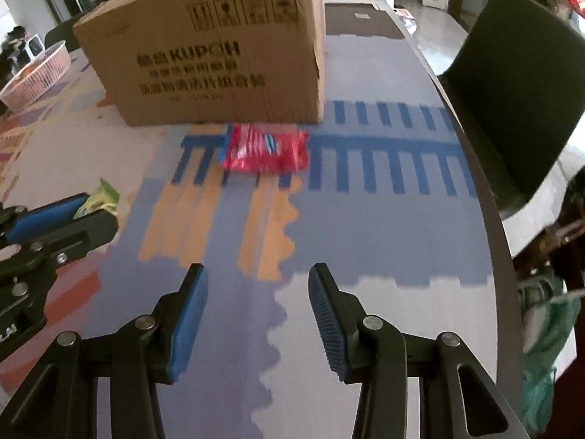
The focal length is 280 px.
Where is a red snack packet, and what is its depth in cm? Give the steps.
Location: (253, 148)
Edges: (224, 147), (307, 151)
Apparent span = √((307 − 224)² + (151 − 147)²) = 83 px
Physical span ≈ 6.5 cm
Distance = focal length × physical span / apparent span = 280 × 6.5 / 83 = 21.9 cm
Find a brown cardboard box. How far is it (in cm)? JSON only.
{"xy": [220, 39], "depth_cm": 19.1}
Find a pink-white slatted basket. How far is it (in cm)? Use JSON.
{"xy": [53, 53], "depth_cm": 49.1}
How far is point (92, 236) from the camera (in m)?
0.117
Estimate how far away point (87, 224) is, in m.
0.115
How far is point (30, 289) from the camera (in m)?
0.069
